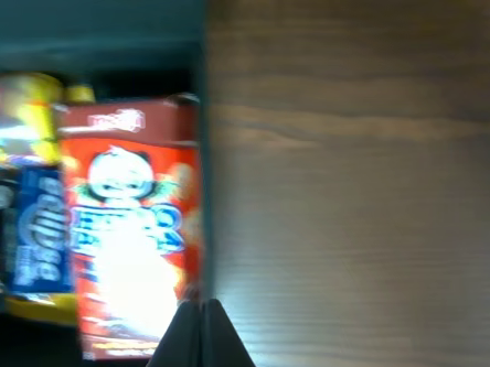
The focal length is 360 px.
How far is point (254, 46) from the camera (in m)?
0.253
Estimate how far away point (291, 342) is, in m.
0.277
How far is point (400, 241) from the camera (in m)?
0.266
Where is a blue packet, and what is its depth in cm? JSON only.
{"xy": [40, 271], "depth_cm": 21.3}
